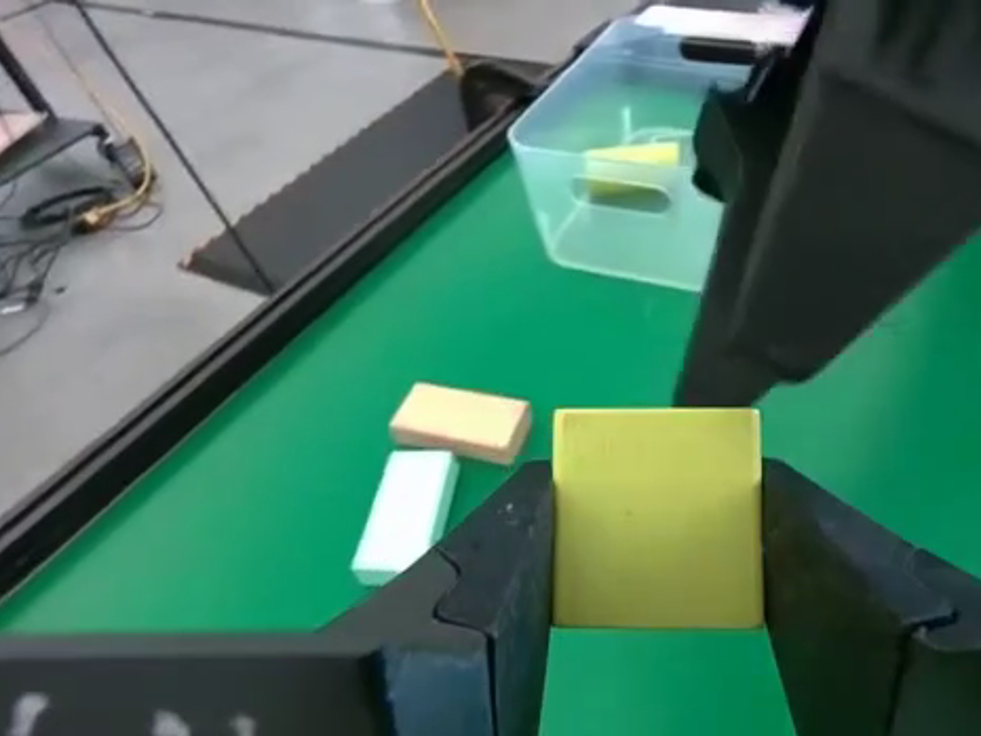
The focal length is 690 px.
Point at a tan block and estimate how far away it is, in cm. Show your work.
Pixel: (460, 422)
Edges: (398, 411), (528, 435)
Apparent size = √((528 - 398)² + (435 - 411)²) = 132 px
True size ≈ 6.5 cm
Depth = focal length × true size / apparent size = 690 × 6.5 / 132 = 34.0 cm
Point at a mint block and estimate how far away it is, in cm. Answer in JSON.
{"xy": [408, 513], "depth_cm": 29.1}
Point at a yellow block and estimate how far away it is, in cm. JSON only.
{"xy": [659, 517], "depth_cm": 9.7}
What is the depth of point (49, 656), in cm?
3.5
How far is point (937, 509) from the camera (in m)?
0.282
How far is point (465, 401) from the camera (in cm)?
33.2
